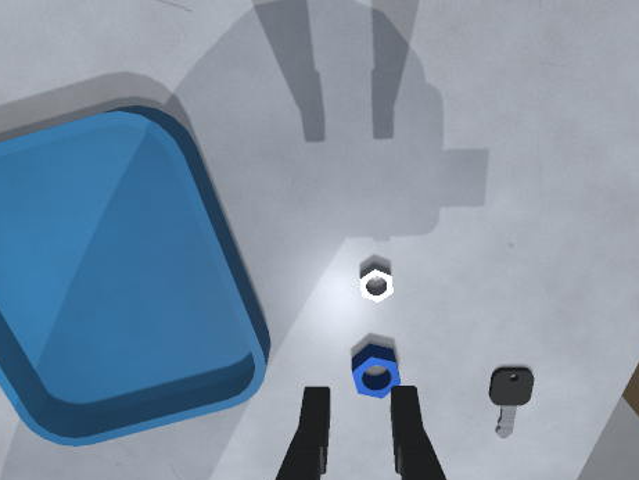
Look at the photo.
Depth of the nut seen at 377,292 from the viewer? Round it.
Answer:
21 centimetres.
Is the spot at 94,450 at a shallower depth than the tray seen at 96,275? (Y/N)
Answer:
N.
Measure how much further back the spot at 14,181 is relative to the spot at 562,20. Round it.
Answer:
3 centimetres.
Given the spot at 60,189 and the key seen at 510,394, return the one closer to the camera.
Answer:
The spot at 60,189.
